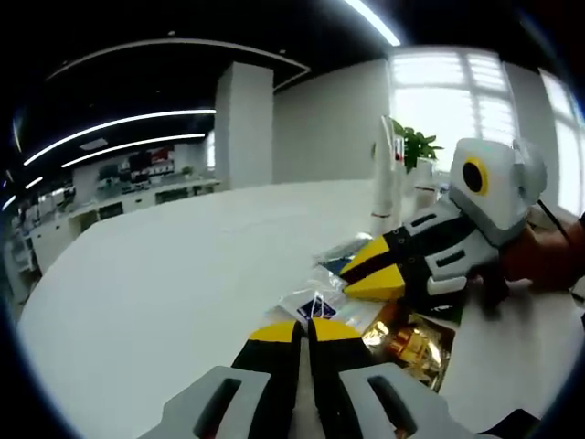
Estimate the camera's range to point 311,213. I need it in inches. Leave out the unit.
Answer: 15.9
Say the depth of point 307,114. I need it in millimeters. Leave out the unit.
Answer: 2918
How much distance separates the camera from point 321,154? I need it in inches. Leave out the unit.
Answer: 115.6
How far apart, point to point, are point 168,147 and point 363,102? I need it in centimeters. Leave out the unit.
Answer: 454.6
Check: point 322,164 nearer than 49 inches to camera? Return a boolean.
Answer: false
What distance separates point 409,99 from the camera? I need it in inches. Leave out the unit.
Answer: 67.4
